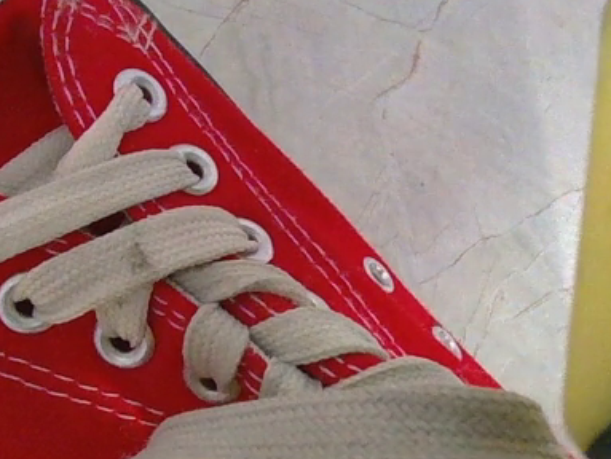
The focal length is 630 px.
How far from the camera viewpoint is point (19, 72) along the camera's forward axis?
100mm

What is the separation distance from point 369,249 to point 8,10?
2.95 inches

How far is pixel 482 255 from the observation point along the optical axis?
185 millimetres

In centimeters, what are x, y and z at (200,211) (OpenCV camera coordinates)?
(-1.7, -0.3, 10.0)

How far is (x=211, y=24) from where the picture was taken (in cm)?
16.5

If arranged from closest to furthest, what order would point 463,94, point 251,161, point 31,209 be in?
1. point 31,209
2. point 251,161
3. point 463,94

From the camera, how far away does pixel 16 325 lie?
94mm

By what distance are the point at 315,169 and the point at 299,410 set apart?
105 mm

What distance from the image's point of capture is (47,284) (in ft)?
0.304

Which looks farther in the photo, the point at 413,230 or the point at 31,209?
the point at 413,230

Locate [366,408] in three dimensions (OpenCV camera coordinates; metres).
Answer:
(0.006, 0.019, 0.065)

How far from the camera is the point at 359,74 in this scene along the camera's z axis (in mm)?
182

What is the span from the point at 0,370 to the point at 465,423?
71mm

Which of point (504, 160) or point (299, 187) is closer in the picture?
point (299, 187)

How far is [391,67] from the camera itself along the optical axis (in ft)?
0.615

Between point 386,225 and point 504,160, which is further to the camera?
point 504,160

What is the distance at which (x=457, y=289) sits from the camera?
0.582ft

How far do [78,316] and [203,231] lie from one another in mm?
24

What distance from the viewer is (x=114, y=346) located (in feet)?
0.323

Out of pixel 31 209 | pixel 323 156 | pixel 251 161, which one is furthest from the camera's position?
pixel 323 156

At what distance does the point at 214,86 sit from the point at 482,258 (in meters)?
0.100

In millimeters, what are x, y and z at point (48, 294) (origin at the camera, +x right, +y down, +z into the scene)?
(-39, 10, 93)

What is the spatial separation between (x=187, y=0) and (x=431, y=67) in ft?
0.248
